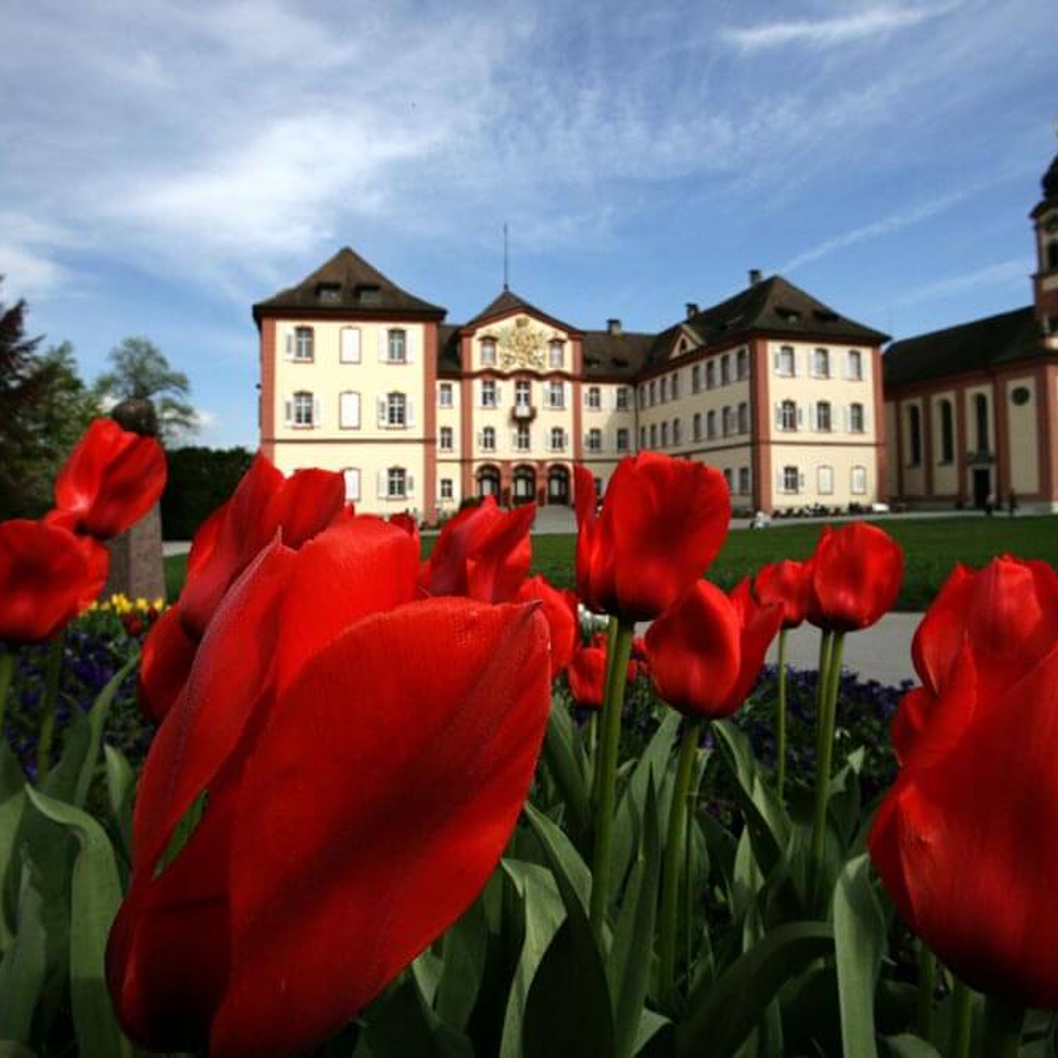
[request] How wide must the gripper open to fit around the tulip stem @ (608, 773)? Use a full sentence.
[reply] A gripper closing on the tulip stem @ (608, 773) needs an opening of about 0.9 cm.
[request] how far away is the tulip stem @ (608, 773) from the camera in this shot
Use a full sentence.
[reply] From where the picture was taken, the tulip stem @ (608, 773) is about 48.2 cm away.
